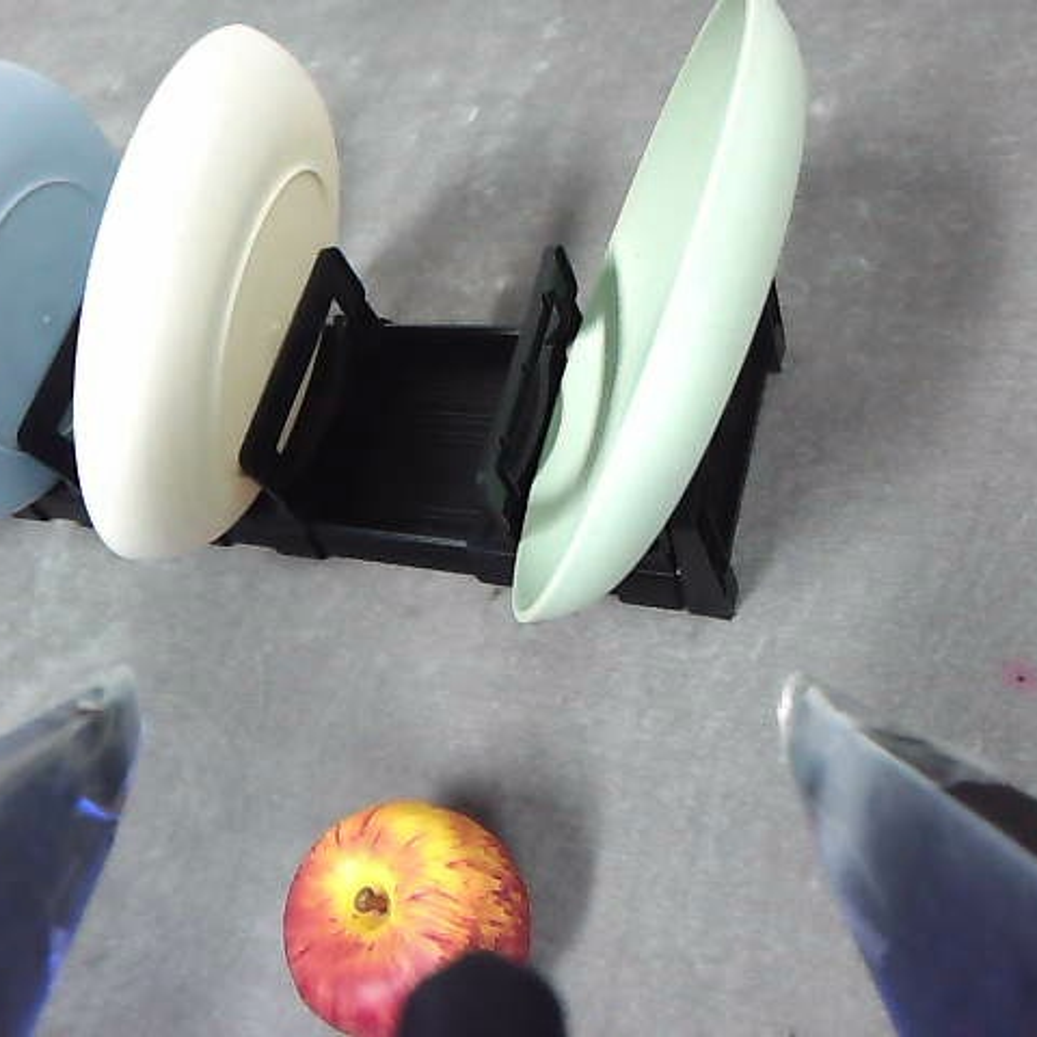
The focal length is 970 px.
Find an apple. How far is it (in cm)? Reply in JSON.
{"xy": [400, 910], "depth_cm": 28.2}
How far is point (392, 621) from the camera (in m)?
0.400
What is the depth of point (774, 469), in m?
0.368
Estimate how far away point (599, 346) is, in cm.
39.1
